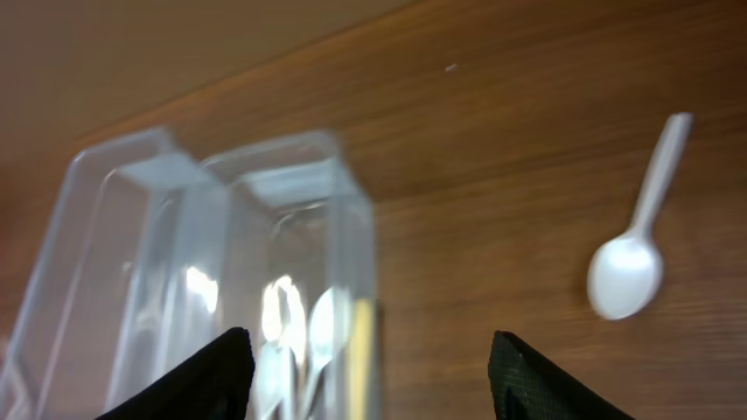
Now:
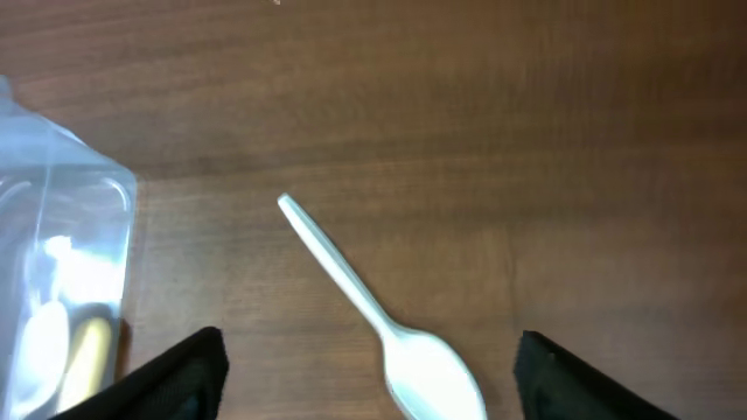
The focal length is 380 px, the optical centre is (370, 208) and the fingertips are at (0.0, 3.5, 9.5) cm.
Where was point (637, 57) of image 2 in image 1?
out of view
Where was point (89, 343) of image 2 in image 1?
[360, 318]
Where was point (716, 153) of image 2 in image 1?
out of view
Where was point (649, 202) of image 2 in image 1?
out of view
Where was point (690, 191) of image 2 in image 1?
out of view
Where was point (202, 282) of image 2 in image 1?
[430, 270]
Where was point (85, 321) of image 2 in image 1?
[357, 301]
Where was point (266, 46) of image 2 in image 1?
[450, 99]
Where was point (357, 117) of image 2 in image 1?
[533, 138]
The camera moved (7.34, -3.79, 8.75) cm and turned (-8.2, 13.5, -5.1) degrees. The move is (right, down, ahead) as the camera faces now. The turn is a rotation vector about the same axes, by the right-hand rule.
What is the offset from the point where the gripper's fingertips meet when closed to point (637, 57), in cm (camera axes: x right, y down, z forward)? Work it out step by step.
Match in image 1: out of view, so can't triangulate
Depth by eye ~ 23.2 cm
Right of the camera ~ 16.6 cm
Down from the camera ~ -9.4 cm
From the fingertips = (right, down, depth) - fingertips = (16.6, -9.4, 23.2) - (0.0, 3.5, 9.5) = (16.6, -12.9, 13.7) cm
Would closing now pinch that exact spot? no
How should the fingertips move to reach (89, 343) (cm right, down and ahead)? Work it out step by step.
Match in image 1: (360, 318)
Lens distortion: small
Without the rotation = (360, 318) rotated by (8.2, -13.5, 5.1) degrees = (262, 258)
Disparity in x = 262 - 89 = 173 px
Pixels from centre = 262 - 370 = -108 px
Depth = (focal length * move right - pixels from centre * move ahead) / disparity = (380 * 7.34 - (-108) * 8.75) / 173 = (2789.2 - (-945)) / 173 = 3734.2 / 173 = 21.6 cm
Right of the camera ~ -16.2 cm
Down from the camera ~ 7.8 cm
From the fingertips = (right, down, depth) - fingertips = (-16.2, 7.8, 21.6) - (0.0, 3.5, 9.5) = (-16.2, 4.3, 12.1) cm
Would closing now pinch that exact spot? no
